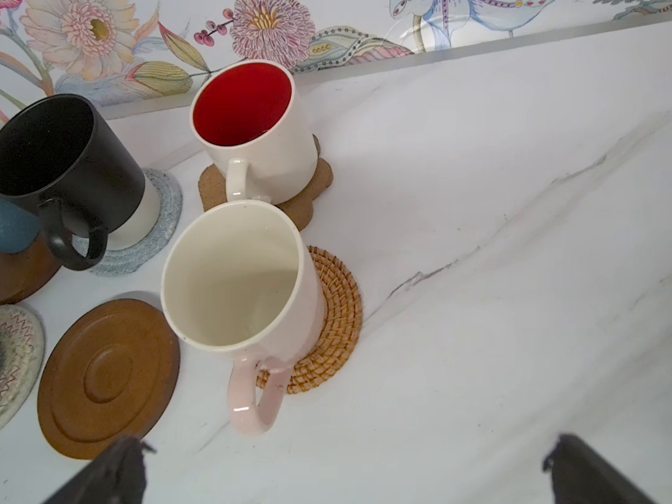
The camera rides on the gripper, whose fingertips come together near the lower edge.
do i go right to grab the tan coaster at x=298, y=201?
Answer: no
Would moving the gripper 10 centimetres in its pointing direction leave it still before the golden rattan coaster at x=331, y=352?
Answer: yes
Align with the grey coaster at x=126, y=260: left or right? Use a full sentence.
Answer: Aligning the TCP with the grey coaster at x=126, y=260 requires a shift to the left.
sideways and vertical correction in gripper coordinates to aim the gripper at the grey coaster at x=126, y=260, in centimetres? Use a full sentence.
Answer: It's 19.5 centimetres left and 9.8 centimetres down in the gripper's frame.
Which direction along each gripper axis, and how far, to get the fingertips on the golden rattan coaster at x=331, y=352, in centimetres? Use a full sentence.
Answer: It's 1.2 centimetres left, 11.8 centimetres down and 16.5 centimetres forward in the gripper's frame.
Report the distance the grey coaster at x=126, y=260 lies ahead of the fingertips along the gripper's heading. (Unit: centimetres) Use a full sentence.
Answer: The remaining forward travel before the fingers are even with the grey coaster at x=126, y=260 is 25.0 centimetres.
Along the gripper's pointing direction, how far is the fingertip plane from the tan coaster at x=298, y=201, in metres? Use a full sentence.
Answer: To be level with the tan coaster at x=298, y=201, the gripper must still advance 0.269 metres.
